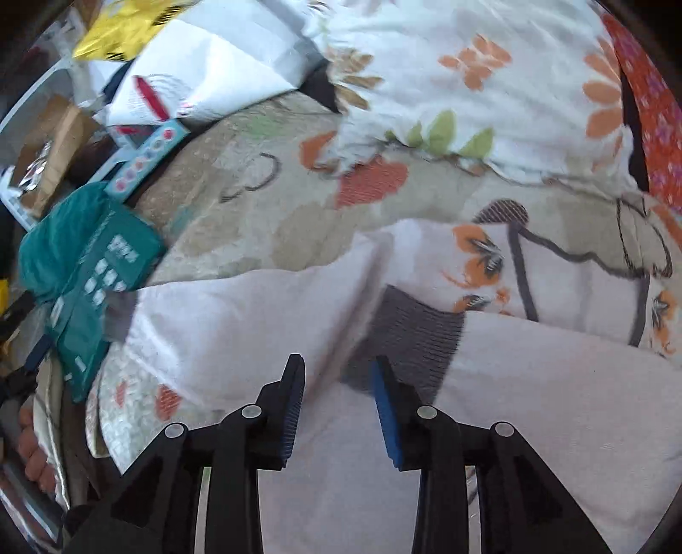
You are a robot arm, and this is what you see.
Which sits in front relative to the camera, pixel (515,226) or pixel (415,174)? pixel (515,226)
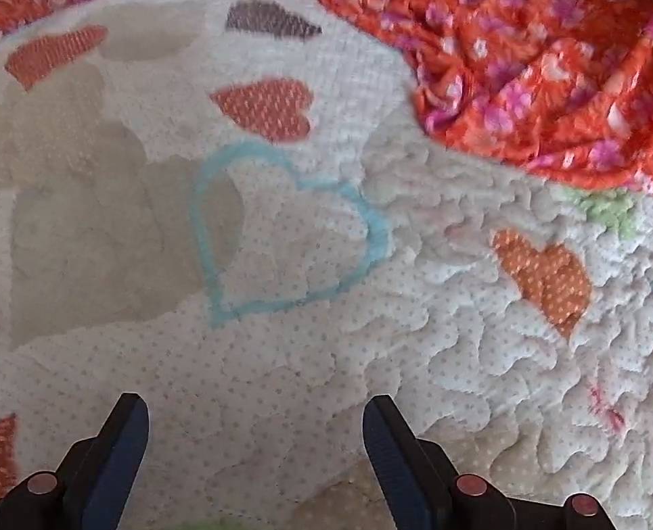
Which sits in front relative to the camera, pixel (524,3) or pixel (514,148)? pixel (514,148)
